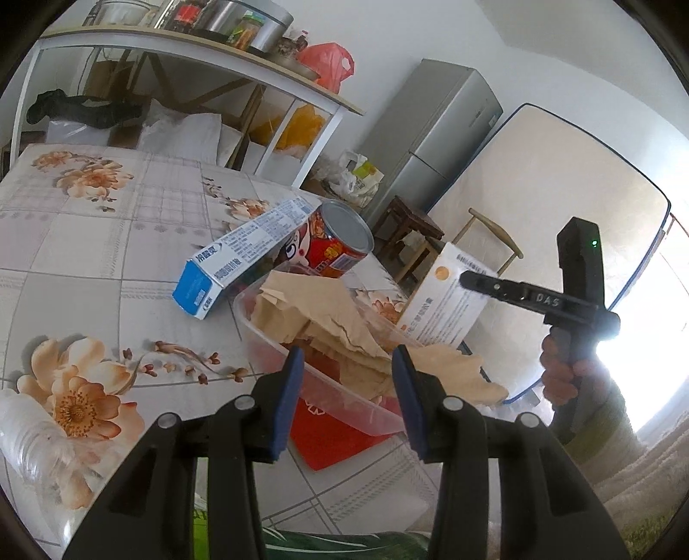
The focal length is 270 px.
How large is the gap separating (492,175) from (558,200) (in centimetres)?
53.4

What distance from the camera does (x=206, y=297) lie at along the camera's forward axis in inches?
6.65

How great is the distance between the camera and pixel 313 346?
0.19 m

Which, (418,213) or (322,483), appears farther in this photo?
(418,213)

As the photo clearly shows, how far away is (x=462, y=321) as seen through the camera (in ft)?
0.86

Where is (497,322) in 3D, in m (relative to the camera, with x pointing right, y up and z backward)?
(0.953, -0.195, -1.451)

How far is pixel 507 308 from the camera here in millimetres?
1412

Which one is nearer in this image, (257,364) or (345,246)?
(257,364)

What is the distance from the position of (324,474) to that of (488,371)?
165.2 cm

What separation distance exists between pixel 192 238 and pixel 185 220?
0.04 meters

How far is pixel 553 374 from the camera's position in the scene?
0.20 meters

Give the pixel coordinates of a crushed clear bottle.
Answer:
(30,431)

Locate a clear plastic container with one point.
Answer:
[259, 340]

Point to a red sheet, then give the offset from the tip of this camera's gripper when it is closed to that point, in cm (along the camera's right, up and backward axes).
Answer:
(340, 444), offset (-0.2, -7.7, -4.0)

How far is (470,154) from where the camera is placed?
5.883 feet

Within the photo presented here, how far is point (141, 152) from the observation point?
32.4 centimetres

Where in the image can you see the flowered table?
(108, 267)

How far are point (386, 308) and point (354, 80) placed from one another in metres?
2.09

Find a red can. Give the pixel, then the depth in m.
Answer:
(340, 241), 0.225 m

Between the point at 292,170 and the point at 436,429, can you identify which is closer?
the point at 436,429

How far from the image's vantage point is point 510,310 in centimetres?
140.2

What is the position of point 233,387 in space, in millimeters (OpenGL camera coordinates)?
(-78, -68, -166)
